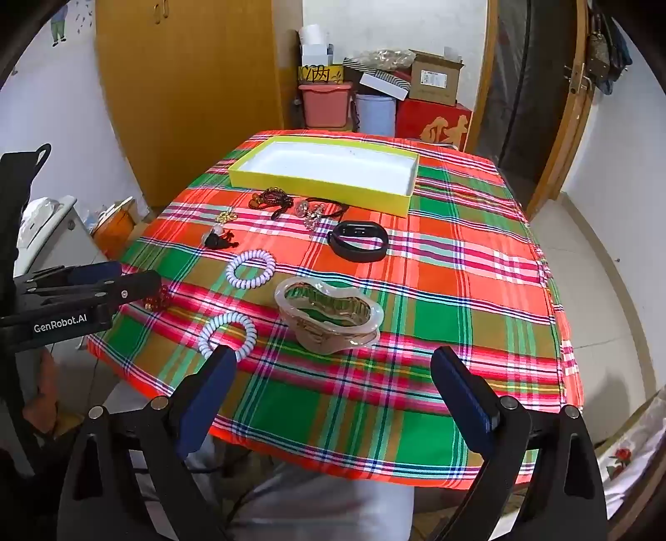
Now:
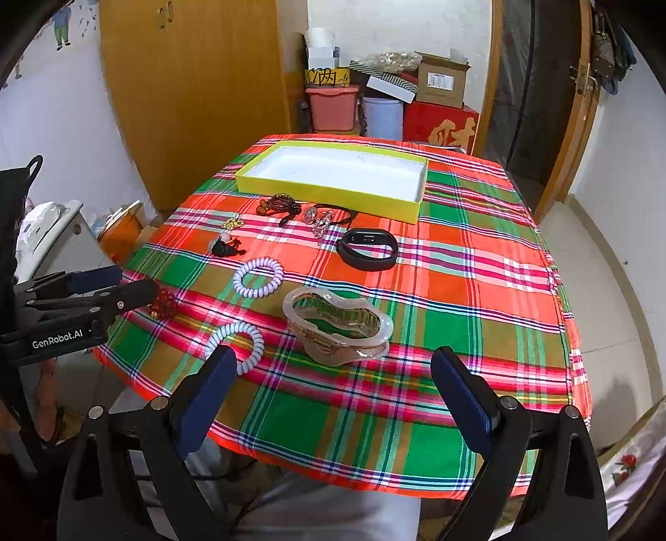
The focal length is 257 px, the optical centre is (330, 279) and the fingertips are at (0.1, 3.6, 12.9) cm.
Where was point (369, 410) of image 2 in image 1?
[360, 398]
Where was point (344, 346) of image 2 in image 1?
[336, 334]
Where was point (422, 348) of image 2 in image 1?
[412, 336]
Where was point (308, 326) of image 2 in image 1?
[300, 314]
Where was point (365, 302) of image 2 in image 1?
[356, 291]
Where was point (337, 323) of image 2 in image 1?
[329, 312]
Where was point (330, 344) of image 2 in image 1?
[322, 332]
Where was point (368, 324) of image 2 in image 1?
[359, 313]
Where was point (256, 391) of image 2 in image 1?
[249, 379]
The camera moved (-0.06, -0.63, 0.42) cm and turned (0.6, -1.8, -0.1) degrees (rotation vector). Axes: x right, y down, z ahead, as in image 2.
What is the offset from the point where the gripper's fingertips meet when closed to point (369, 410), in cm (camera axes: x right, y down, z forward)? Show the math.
Same point in image 1: (360, 398)
Lens distortion: too large to triangulate
Depth by eye ≈ 17.5 cm
Right of the camera ≈ 2.9 cm
Down from the camera ≈ 9.9 cm
From the fingertips = (right, down, depth) − fingertips = (2.9, 9.9, 17.5) − (0.1, 3.6, 12.9) = (2.8, 6.3, 4.6) cm
If I closed now, would that point be between the fingertips? no
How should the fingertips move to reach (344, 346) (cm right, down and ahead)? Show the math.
Same point in image 1: (336, 334)
Lens distortion: small
With the camera's turn undone = (336, 334) rotated by (-0.6, 1.8, 0.1) degrees = (344, 337)
Shift in y = 337 − 346 = -9 px, too small to triangulate
Depth by eye ≈ 18.0 cm
Right of the camera = (x − centre x) × depth ÷ focal length = (344 − 330) × 18.0 ÷ 257 = 1.0 cm
Down from the camera = (y − centre y) × depth ÷ focal length = (346 − 279) × 18.0 ÷ 257 = 4.7 cm
From the fingertips = (right, down, depth) − fingertips = (1.0, 4.7, 18.0) − (0.1, 3.6, 12.9) = (0.9, 1.1, 5.1) cm
If I closed now, would that point be between the fingertips? no
